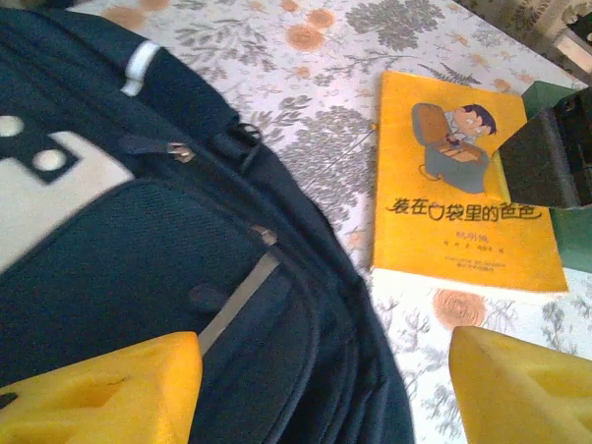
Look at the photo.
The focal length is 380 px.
Left or right: where is the yellow book at pixel [444, 235] relative to the jaws?
Answer: right
How far do the fingertips need to slide left or right to match up with the backpack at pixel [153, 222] (millimeters)? Digits only. Use signs: + is left.
Answer: 95
How much does the wrist need to advance for the fingertips to be even with the backpack (millimeters)? Digits only.
Answer: 121
